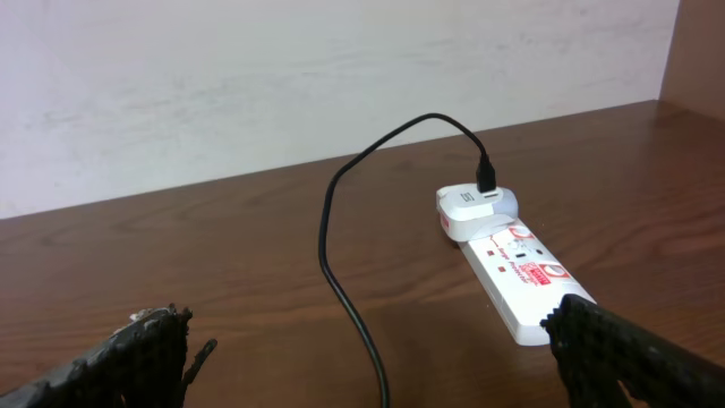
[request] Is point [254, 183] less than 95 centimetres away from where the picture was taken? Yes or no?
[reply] Yes
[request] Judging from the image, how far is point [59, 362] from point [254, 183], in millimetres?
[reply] 328
